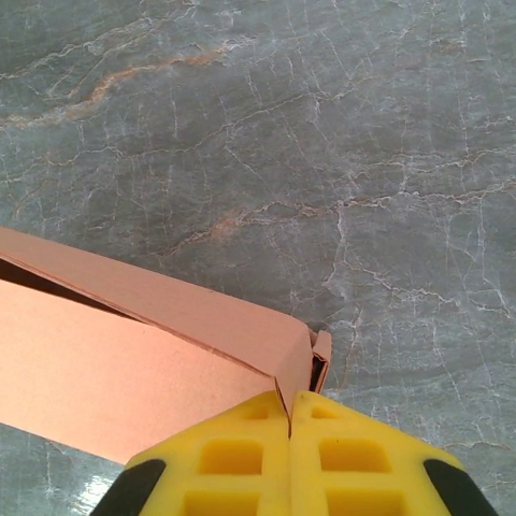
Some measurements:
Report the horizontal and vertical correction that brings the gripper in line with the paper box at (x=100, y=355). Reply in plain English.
Move 1.9 inches to the left and 0.2 inches up.

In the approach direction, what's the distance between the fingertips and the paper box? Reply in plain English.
The paper box is 0.5 inches ahead.

